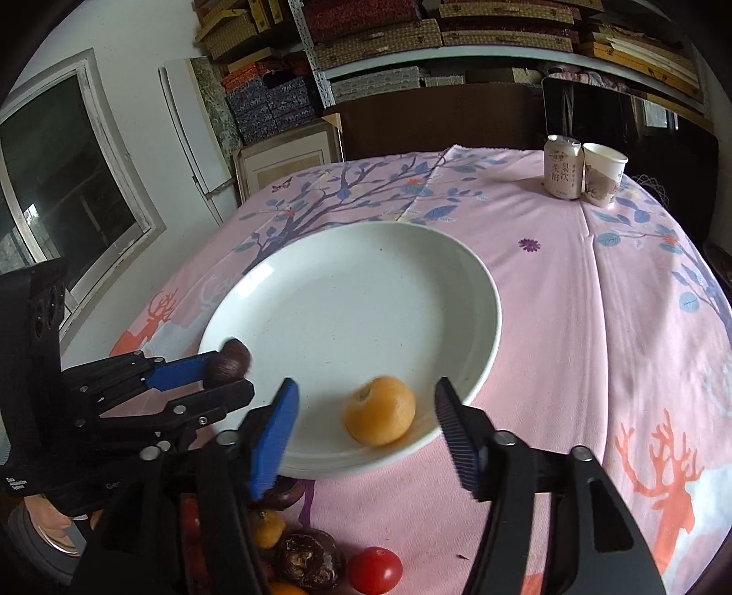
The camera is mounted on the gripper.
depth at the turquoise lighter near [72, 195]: not in the image
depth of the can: 29.3 cm
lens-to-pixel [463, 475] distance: 6.9 cm
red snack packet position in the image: red snack packet not visible
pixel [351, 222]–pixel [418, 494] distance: 35.4 cm
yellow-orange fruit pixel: [379, 417]
